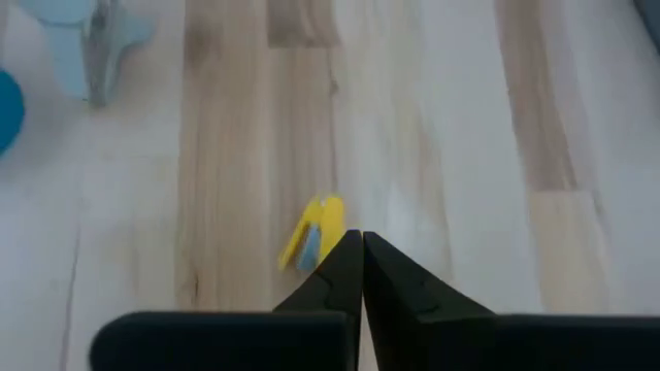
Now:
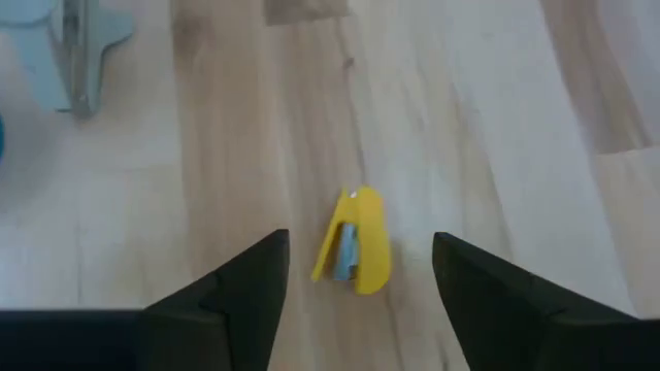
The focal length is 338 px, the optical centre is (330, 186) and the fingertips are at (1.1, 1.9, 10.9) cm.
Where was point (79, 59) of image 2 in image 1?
[101, 55]
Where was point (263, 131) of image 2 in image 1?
[253, 136]
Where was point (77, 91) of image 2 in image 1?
[96, 83]
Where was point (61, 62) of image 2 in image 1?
[86, 58]
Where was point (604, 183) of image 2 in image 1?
[536, 216]
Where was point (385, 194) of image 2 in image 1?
[351, 202]
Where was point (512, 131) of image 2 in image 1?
[465, 162]
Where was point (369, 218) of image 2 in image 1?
[331, 222]
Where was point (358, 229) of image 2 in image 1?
[320, 230]
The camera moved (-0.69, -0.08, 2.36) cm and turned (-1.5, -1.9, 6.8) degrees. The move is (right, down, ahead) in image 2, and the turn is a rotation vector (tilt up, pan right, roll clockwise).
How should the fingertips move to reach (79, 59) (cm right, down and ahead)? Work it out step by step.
Same point in image 1: (101, 55)
Lens distortion: small
Without the rotation = (101, 55) rotated by (1.5, 1.9, -6.8) degrees = (101, 75)
Shift in x = 101 - 79 = 22 px
Pixels from centre = 101 - 330 = -229 px
Depth = (focal length * move right - pixels from centre * move ahead) / shift = (338 * (-0.69) - (-229) * 2.36) / 22 = (-233.22 - (-540.44)) / 22 = 307.22 / 22 = 14.0 cm
Right of the camera = (x - centre x) * depth / focal length = (79 - 330) * 14.0 / 338 = -10.4 cm
Down from the camera = (y - centre y) * depth / focal length = (59 - 186) * 14.0 / 338 = -5.3 cm
From the fingertips = (right, down, depth) - fingertips = (-10.4, -5.3, 14.0) - (1.1, 1.9, 10.9) = (-11.5, -7.2, 3.1) cm
Between the fingers? no
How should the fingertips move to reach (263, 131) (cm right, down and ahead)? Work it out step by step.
Same point in image 1: (253, 136)
Lens distortion: small
Without the rotation = (253, 136) rotated by (1.5, 1.9, -6.8) degrees = (259, 136)
Shift in y = 136 - 131 = 5 px, too small to triangulate
Estimated depth: about 14.8 cm
Right of the camera = (x - centre x) * depth / focal length = (263 - 330) * 14.8 / 338 = -2.9 cm
Down from the camera = (y - centre y) * depth / focal length = (131 - 186) * 14.8 / 338 = -2.4 cm
From the fingertips = (right, down, depth) - fingertips = (-2.9, -2.4, 14.8) - (1.1, 1.9, 10.9) = (-4.0, -4.3, 3.9) cm
Between the fingers? no
